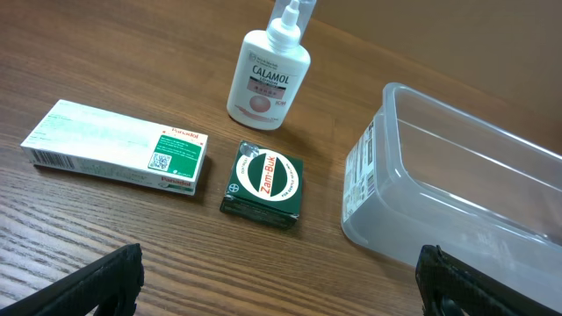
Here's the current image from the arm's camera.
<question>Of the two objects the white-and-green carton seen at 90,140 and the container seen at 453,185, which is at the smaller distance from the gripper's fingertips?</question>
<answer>the white-and-green carton</answer>
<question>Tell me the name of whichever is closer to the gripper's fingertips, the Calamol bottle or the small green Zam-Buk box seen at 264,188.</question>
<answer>the small green Zam-Buk box</answer>
